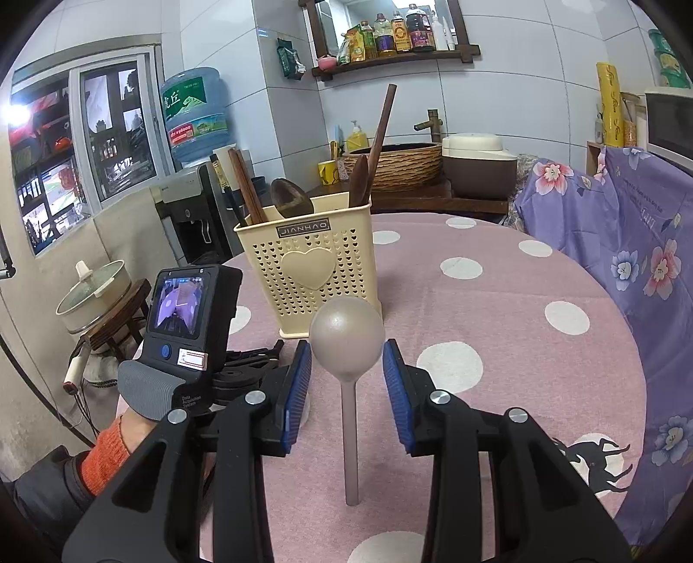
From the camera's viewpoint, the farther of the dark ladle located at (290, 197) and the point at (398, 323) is the point at (398, 323).
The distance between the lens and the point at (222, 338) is 0.168m.
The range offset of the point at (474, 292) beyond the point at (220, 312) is 0.174m.
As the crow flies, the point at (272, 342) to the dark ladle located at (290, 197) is 0.192m.
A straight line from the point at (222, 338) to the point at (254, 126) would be 1.019m long.
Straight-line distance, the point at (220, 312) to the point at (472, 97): 1.222m.
